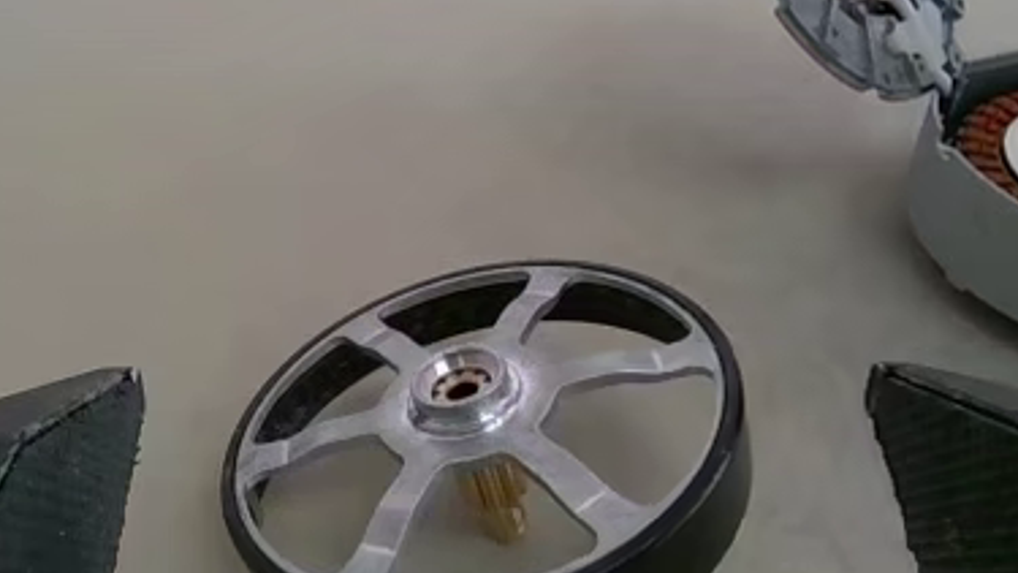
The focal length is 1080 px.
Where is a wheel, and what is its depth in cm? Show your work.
Location: (460, 411)
Endpoints: (243, 559), (743, 392)
Size in the image = √((743 − 243)² + (559 − 392)²) = 527 px
True size ≈ 7.6 cm
Distance from the camera = focal length × true size / size in the image = 1080 × 7.6 / 527 = 15.6 cm
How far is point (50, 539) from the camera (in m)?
0.08
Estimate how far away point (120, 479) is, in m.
0.10
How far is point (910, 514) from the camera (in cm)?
9.7
